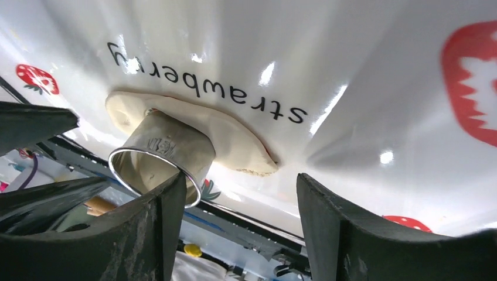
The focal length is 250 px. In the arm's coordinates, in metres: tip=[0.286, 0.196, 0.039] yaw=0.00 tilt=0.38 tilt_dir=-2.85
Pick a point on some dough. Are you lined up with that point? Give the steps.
Dough: at (242, 155)
Where the gripper would land: (252, 153)
Gap right in the picture ≈ -0.007 m
Gap up in the picture ≈ -0.007 m
Picture right, in the arm's axes = (cos(yaw), sin(yaw)) = (cos(0.00), sin(0.00)) = (1.000, 0.000)
Picture up, in the arm's axes = (-sin(yaw), cos(yaw)) = (0.000, 1.000)
Move = gap right × picture right + gap up × picture up = -0.007 × (1.000, 0.000) + (-0.007) × (0.000, 1.000) = (-0.007, -0.007) m
Goal = tip + move = (0.286, 0.196) + (-0.007, -0.007) = (0.279, 0.189) m
Length of the move = √((-0.007)² + (-0.007)²) = 0.010 m
Lined up (within 0.02 m)? 0.010 < 0.02, so yes
